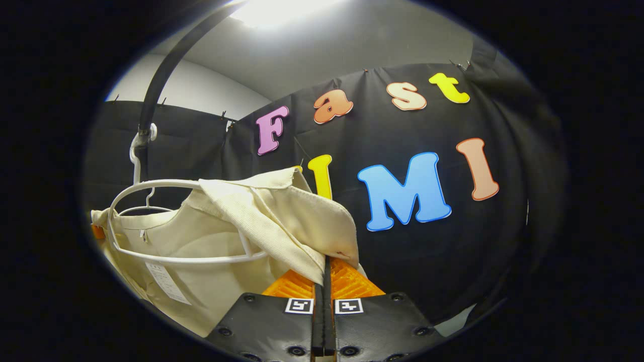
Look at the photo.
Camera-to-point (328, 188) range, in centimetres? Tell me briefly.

Point (328, 188) sits 70.5 cm from the camera.

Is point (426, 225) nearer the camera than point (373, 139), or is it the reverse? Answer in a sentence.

Of the two, point (426, 225) and point (373, 139), the one nearest the camera is point (426, 225).

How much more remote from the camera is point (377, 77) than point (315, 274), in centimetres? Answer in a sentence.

The offset in depth of point (377, 77) relative to point (315, 274) is 58.1 cm.

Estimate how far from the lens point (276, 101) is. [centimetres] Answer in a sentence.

In this image, the depth of point (276, 101) is roughly 95.1 cm.

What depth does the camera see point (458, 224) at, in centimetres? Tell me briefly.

Judging by eye, point (458, 224) is 45.1 cm from the camera.

